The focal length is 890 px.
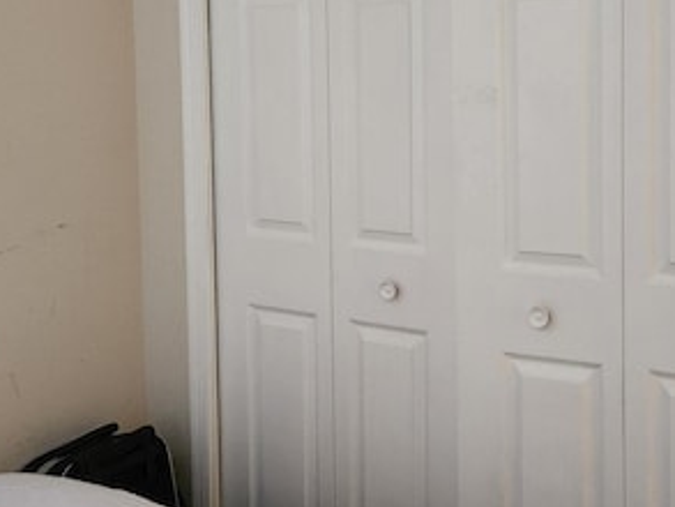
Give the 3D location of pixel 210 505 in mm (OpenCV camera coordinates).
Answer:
(-318, 646, 2475)

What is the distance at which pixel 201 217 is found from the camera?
2340mm

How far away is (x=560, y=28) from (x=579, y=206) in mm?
367

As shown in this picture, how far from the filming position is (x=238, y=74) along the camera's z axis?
224 centimetres

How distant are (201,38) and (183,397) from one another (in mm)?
940

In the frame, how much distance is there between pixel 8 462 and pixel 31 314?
331 mm

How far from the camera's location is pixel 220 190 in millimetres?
2341

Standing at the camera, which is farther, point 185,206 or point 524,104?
point 185,206

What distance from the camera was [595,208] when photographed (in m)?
1.76

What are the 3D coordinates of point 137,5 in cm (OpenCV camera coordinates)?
(-52, -65, 232)

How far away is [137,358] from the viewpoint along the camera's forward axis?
2485 millimetres

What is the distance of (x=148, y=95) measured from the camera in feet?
7.74

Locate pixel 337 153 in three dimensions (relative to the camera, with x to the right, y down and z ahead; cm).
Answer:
(0, -24, 212)

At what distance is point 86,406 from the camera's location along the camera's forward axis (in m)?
2.36

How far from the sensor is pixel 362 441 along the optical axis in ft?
7.29

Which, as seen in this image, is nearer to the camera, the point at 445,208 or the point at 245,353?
the point at 445,208

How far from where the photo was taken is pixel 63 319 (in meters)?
2.28

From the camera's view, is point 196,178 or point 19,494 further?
point 196,178

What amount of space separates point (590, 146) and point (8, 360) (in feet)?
4.59

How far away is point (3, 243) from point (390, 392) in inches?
37.3

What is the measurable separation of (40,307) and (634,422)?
4.54ft
